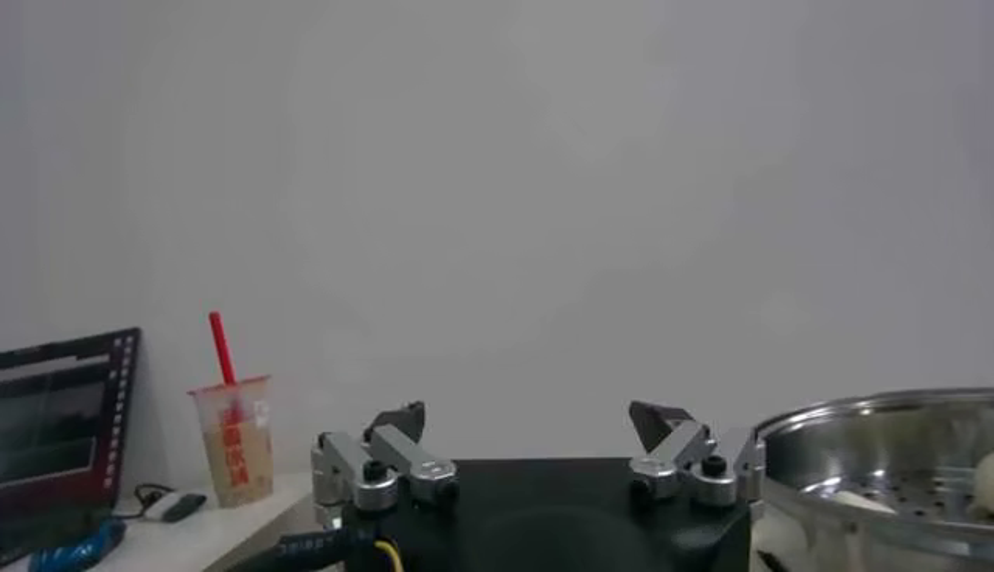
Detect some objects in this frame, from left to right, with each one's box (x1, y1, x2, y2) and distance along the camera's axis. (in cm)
1. black monitor: [0, 328, 140, 532]; 71.3 cm
2. plastic drink cup: [189, 376, 273, 507]; 57.4 cm
3. stainless steel steamer pot: [758, 389, 994, 572]; 46.4 cm

